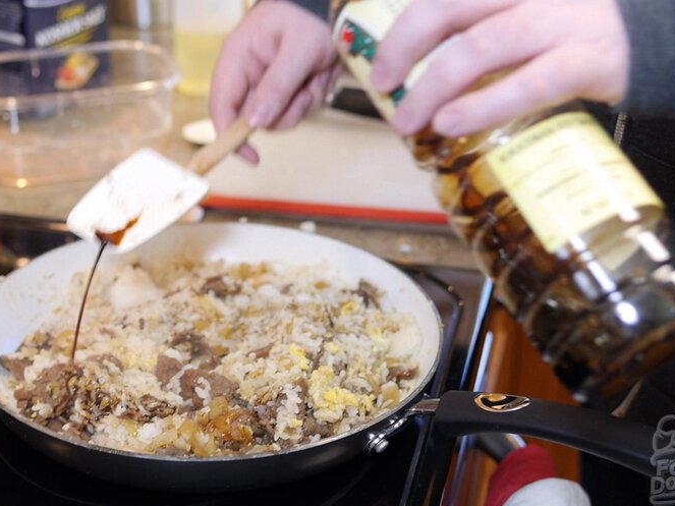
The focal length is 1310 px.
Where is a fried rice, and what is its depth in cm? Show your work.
Position in the image: (213, 358)
Opposite edges: (5, 368), (420, 343)
Size in the image = √((420 − 5)² + (368 − 343)²) = 416 px
Real size ≈ 25.4 cm
Distance from the camera = focal length × real size / size in the image = 1310 × 25.4 / 416 = 80.0 cm
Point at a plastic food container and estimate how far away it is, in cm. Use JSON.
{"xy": [67, 108], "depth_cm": 122.8}
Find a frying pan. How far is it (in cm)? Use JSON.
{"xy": [291, 462], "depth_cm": 70.0}
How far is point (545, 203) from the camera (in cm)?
59.5
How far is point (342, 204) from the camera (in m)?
1.073
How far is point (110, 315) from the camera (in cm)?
86.7
